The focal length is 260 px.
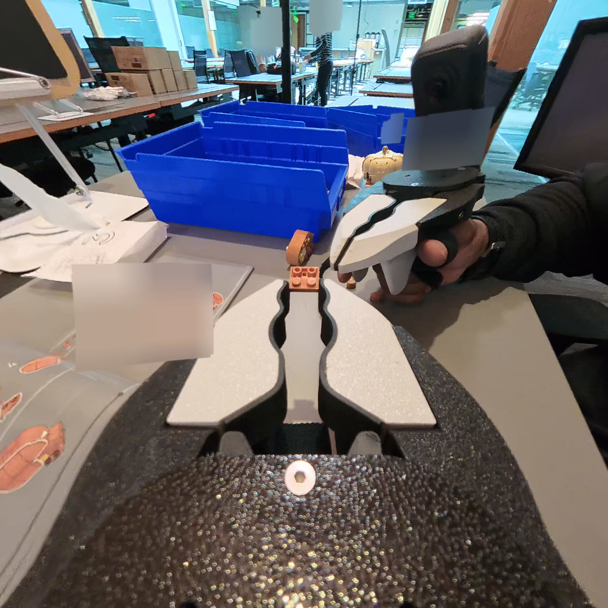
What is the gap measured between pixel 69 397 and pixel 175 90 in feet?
9.862

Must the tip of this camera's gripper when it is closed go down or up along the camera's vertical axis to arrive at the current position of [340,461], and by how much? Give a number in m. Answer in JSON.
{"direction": "down", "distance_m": 0.043}

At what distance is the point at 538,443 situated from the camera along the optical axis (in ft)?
0.603

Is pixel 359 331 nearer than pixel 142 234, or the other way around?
pixel 359 331

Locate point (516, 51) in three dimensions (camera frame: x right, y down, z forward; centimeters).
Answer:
(94.7, -112.3, 113.6)

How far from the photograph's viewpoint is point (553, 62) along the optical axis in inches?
134.32

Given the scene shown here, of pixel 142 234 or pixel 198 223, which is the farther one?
pixel 198 223

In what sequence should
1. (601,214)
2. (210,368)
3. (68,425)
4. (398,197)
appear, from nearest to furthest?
(210,368) < (68,425) < (398,197) < (601,214)

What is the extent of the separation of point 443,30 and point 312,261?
616.0cm

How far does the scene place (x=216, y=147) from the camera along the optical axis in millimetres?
495

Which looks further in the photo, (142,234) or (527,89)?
(527,89)

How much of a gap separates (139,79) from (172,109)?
29.4 centimetres

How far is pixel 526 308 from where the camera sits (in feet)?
0.928

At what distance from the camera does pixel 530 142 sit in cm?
73.6

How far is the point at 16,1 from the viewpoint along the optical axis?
13.15 inches

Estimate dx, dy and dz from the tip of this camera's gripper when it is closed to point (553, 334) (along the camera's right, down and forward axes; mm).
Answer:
(374, 57, 239)

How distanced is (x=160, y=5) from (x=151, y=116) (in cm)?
533.8

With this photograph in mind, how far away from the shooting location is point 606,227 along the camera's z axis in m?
0.276

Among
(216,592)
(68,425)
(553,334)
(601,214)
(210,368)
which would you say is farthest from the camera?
(553,334)

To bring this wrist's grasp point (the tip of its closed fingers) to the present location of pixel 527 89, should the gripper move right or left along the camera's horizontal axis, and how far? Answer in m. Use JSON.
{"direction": "right", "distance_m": 3.413}

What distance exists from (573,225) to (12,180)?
653 mm

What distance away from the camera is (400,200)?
0.214 metres

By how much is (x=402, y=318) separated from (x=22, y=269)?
45.5 cm

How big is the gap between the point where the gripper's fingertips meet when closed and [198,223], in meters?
0.320

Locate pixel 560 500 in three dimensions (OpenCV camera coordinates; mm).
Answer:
(161, 123, 161)

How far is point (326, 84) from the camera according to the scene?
413.9 centimetres

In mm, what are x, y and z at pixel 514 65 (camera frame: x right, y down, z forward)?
(962, -1089, 1166)
